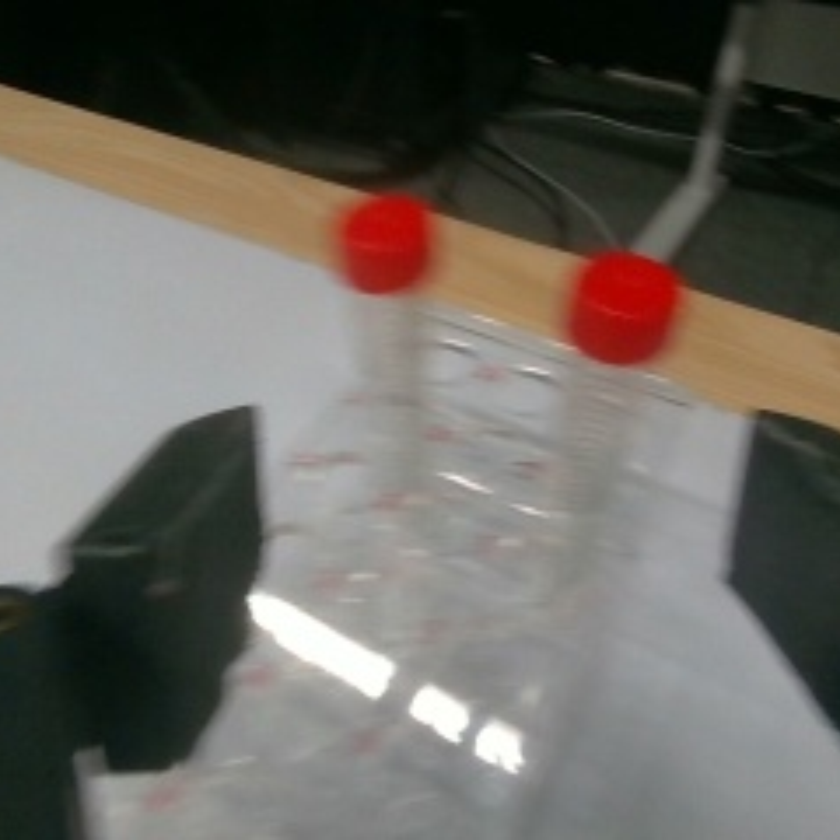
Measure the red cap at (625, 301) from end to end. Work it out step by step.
True size: about 2.1 cm
Edge pixels: (605, 362), (641, 256)
Size in the image = sqrt((641 - 605)^2 + (362 - 256)^2) = 112 px
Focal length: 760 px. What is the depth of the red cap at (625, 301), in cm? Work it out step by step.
Depth = focal length * true size / size in the image = 760 * 2.1 / 112 = 14.2 cm
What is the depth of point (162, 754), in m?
0.071
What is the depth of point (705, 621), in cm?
22.9
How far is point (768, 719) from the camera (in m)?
0.208
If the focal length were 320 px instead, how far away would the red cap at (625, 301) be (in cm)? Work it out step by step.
Depth = focal length * true size / size in the image = 320 * 2.1 / 112 = 6.0 cm
